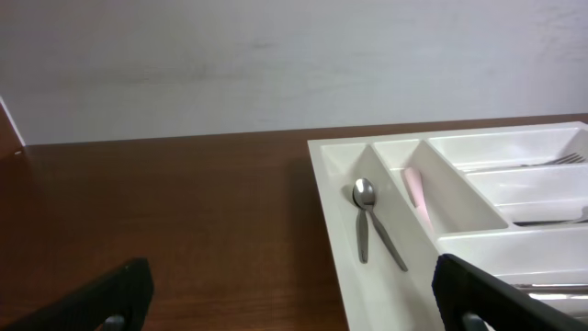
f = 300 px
Prompt: Would you say the metal spoon at column 364, row 194 is left or right of the gripper?
Response: Right

Prompt: Along the gripper's pointing direction, would the metal spoon at column 364, row 194 lie beyond a 200 millimetres advance? Return a boolean.
Response: True

